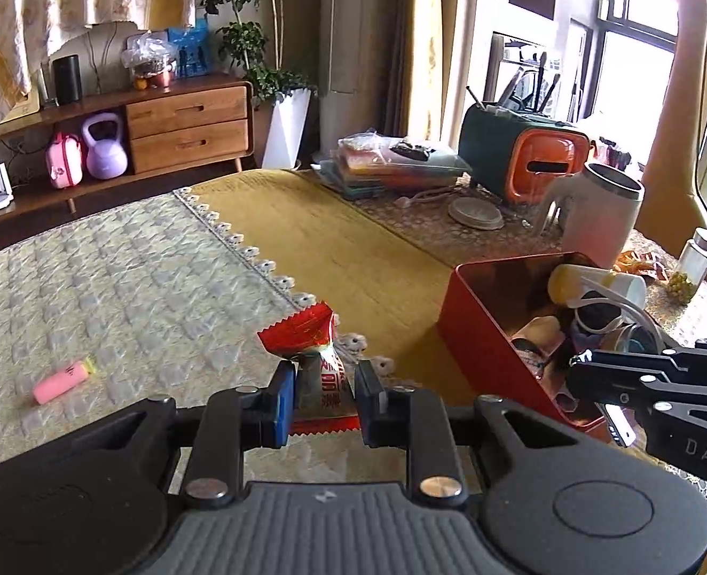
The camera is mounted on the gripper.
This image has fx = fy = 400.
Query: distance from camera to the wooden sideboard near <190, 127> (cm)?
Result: 140.3 cm.
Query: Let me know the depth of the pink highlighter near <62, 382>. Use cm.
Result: It's 25.4 cm away.
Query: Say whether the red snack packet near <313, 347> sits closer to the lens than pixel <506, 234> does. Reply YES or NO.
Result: YES
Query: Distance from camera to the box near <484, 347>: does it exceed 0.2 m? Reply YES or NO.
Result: YES
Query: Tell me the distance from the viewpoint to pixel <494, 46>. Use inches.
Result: It's 62.5 in away.
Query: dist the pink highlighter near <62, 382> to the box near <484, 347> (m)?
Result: Somewhere around 0.338 m.
